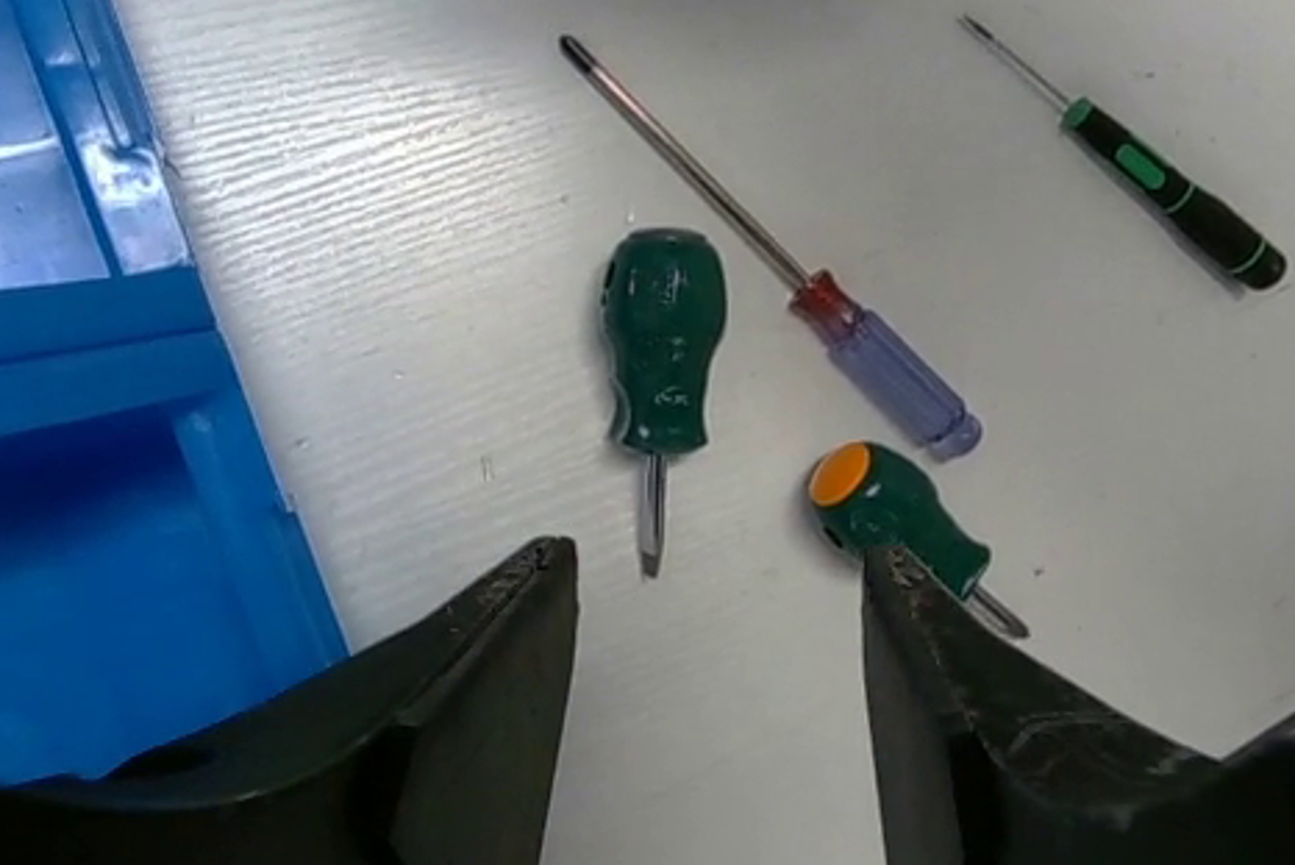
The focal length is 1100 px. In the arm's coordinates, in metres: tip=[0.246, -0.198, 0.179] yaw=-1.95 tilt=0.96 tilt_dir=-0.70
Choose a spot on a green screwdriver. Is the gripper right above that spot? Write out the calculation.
Green screwdriver: at (668, 279)
Spot straight below the gripper: (493, 508)
Error right in the image ≈ 0.040 m
Error up in the image ≈ 0.061 m
Image right, in the arm's axes = (cos(yaw), sin(yaw)) = (cos(-1.95), sin(-1.95)) = (-0.370, -0.929)
Image up, in the arm's axes = (-sin(yaw), cos(yaw)) = (0.929, -0.370)
Move = error right * image right + error up * image up = 0.040 * (-0.370, -0.929) + 0.061 * (0.929, -0.370) = (0.042, -0.060) m
Goal = tip + move = (0.246, -0.198) + (0.042, -0.060) = (0.288, -0.258) m
Length of the move = sqrt(0.042^2 + (-0.060)^2) = 0.073 m
Lined up (within 0.02 m)? 0.073 >= 0.02, so no
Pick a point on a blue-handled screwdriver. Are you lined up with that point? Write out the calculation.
Blue-handled screwdriver: at (871, 351)
Spot straight below the gripper: (493, 508)
Error right in the image ≈ 0.111 m
Error up in the image ≈ 0.046 m
Image right, in the arm's axes = (cos(yaw), sin(yaw)) = (cos(-1.95), sin(-1.95)) = (-0.370, -0.929)
Image up, in the arm's axes = (-sin(yaw), cos(yaw)) = (0.929, -0.370)
Move = error right * image right + error up * image up = 0.111 * (-0.370, -0.929) + 0.046 * (0.929, -0.370) = (0.002, -0.120) m
Goal = tip + move = (0.246, -0.198) + (0.002, -0.120) = (0.248, -0.318) m
Length of the move = sqrt(0.002^2 + (-0.120)^2) = 0.120 m
Lined up (within 0.02 m)? 0.120 >= 0.02, so no
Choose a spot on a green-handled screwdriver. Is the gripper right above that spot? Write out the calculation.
Green-handled screwdriver: at (871, 496)
Spot straight below the gripper: (493, 508)
Error right in the image ≈ 0.103 m
Error up in the image ≈ 0.003 m
Image right, in the arm's axes = (cos(yaw), sin(yaw)) = (cos(-1.95), sin(-1.95)) = (-0.370, -0.929)
Image up, in the arm's axes = (-sin(yaw), cos(yaw)) = (0.929, -0.370)
Move = error right * image right + error up * image up = 0.103 * (-0.370, -0.929) + 0.003 * (0.929, -0.370) = (-0.035, -0.097) m
Goal = tip + move = (0.246, -0.198) + (-0.035, -0.097) = (0.211, -0.295) m
Length of the move = sqrt((-0.035)^2 + (-0.097)^2) = 0.103 m
Lined up (within 0.02 m)? 0.103 >= 0.02, so no
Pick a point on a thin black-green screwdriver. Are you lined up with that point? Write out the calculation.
Thin black-green screwdriver: at (1215, 232)
Spot straight below the gripper: (493, 508)
Error right in the image ≈ 0.245 m
Error up in the image ≈ 0.093 m
Image right, in the arm's axes = (cos(yaw), sin(yaw)) = (cos(-1.95), sin(-1.95)) = (-0.370, -0.929)
Image up, in the arm's axes = (-sin(yaw), cos(yaw)) = (0.929, -0.370)
Move = error right * image right + error up * image up = 0.245 * (-0.370, -0.929) + 0.093 * (0.929, -0.370) = (-0.004, -0.262) m
Goal = tip + move = (0.246, -0.198) + (-0.004, -0.262) = (0.242, -0.460) m
Length of the move = sqrt((-0.004)^2 + (-0.262)^2) = 0.262 m
Lined up (within 0.02 m)? 0.262 >= 0.02, so no
